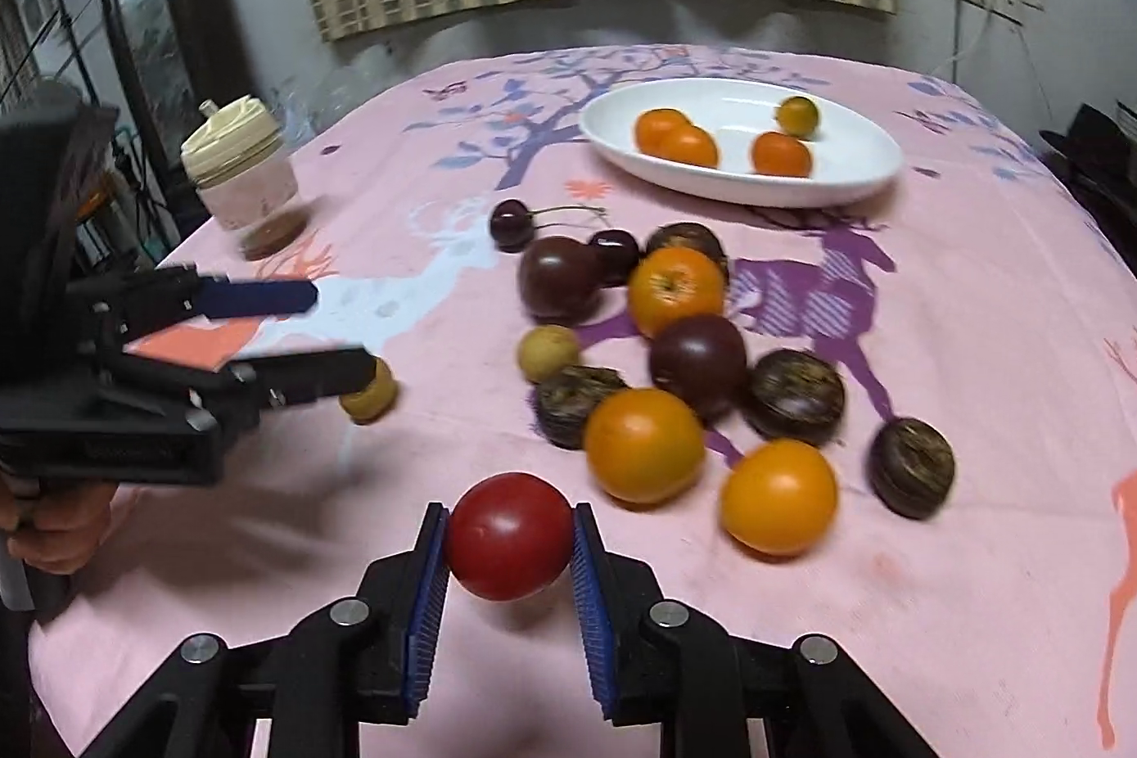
**Question:** On screen, must the yellow fruit located at (546, 349) move down or up to reach the red tomato located at (509, 530)?
**Answer:** down

**Question:** Would you say the red tomato located at (509, 530) is closer to the viewer than the yellow fruit located at (546, 349), or farther from the viewer?
**Answer:** closer

**Question:** Looking at the gripper camera image, is the orange located at (646, 448) wider than 6 cm? Yes or no?
**Answer:** no

**Question:** Relative to the orange located at (646, 448), how far left/right, up/down and forward/back is the yellow fruit located at (546, 349), using the camera's directions? Report lengths in centimeters. Use signs: + is left and up and forward.
**Answer:** 2.6, 3.4, 5.2

